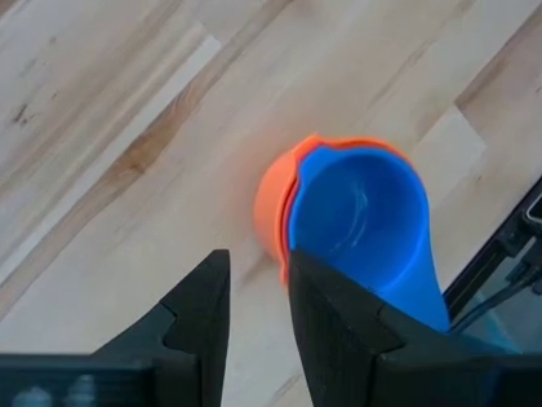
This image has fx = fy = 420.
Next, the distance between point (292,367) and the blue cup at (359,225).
10.5 centimetres
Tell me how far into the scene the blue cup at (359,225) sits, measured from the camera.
25.6 centimetres
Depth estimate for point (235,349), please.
26.3 centimetres
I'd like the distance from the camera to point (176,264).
24.1 centimetres
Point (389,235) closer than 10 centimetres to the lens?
No
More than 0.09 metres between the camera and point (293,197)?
Yes
